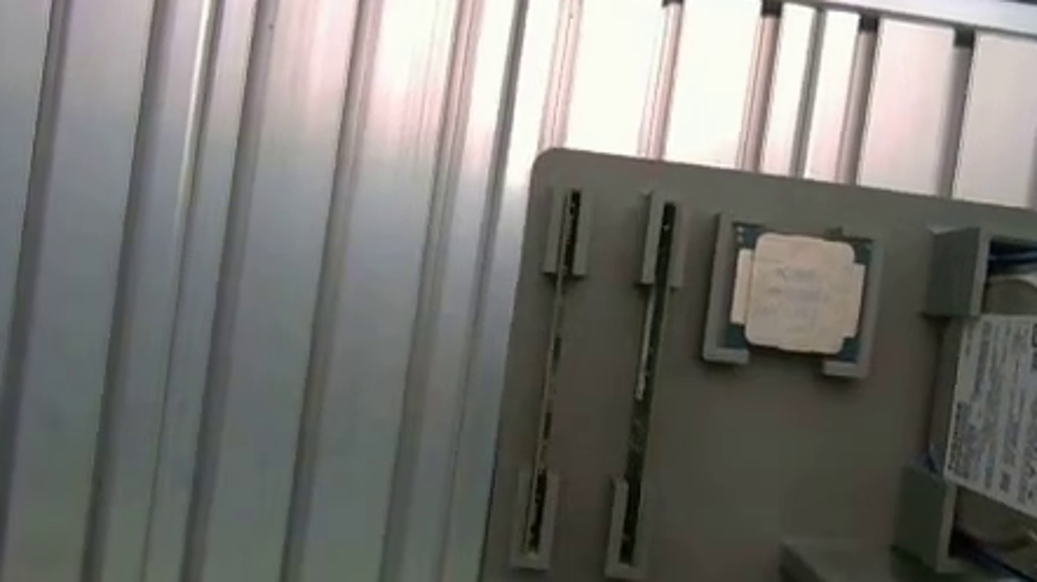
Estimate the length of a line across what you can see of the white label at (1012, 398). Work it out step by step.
Real span ≈ 6.1 cm
Edge pixels: (998, 501), (1024, 317)
Apparent span = √((1024 − 998)² + (501 − 317)²) = 186 px
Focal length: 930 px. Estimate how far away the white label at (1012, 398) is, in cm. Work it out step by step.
Depth = focal length × real span / apparent span = 930 × 6.1 / 186 = 30.5 cm
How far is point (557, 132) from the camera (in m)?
0.370
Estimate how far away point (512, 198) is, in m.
0.369
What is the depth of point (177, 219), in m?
0.366
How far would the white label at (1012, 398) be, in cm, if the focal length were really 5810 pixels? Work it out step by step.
Depth = focal length × real span / apparent span = 5810 × 6.1 / 186 = 190.5 cm
